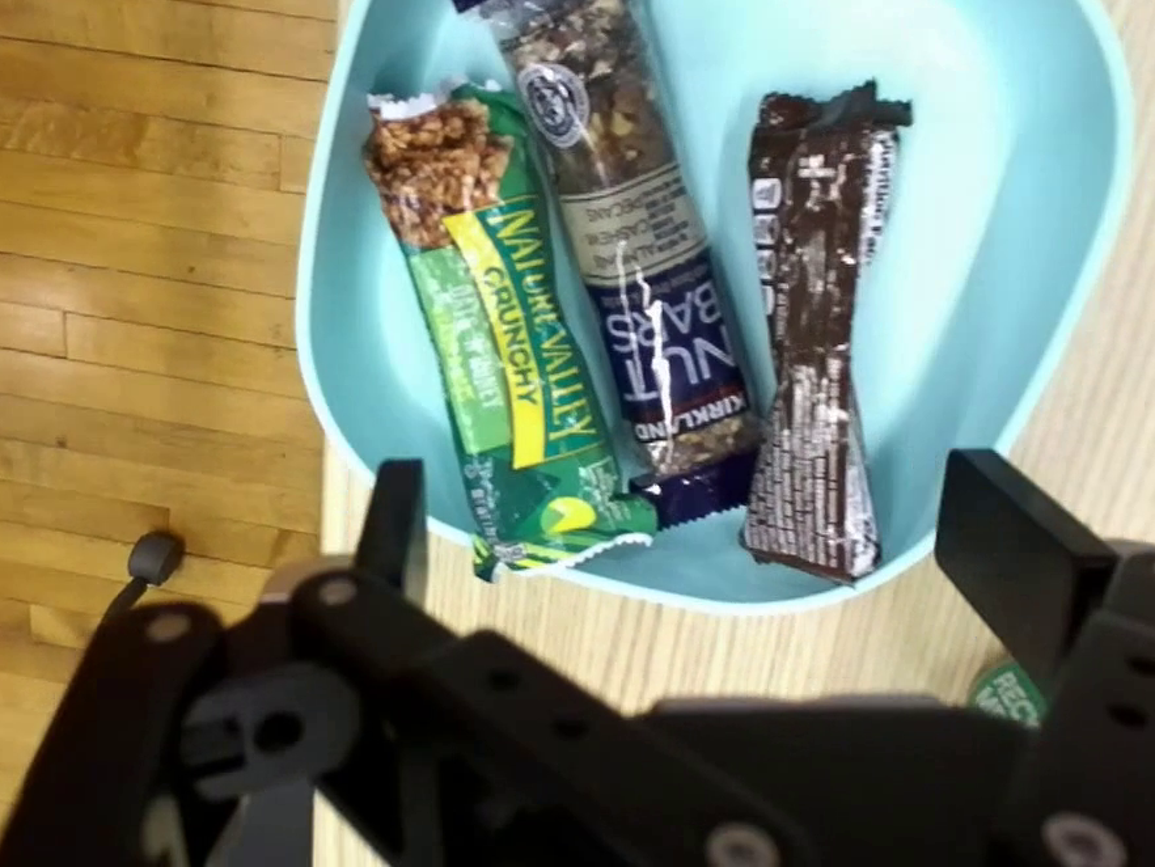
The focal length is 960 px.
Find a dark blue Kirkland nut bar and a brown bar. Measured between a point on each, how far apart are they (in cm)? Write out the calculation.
Dark blue Kirkland nut bar: pixel (631, 204), depth: about 24.1 cm
Brown bar: pixel (817, 317), depth: about 22.9 cm
Difference across the image: about 5.2 cm
Depth difference = 24.1 - 22.9 = 1.2 cm
Distance = sqrt(difference across the image^2 + depth difference^2) = sqrt(5.2^2 + 1.2^2) = 5.3 cm
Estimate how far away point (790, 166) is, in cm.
23.1
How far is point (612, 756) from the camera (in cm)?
8.0
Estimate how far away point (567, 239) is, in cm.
24.8
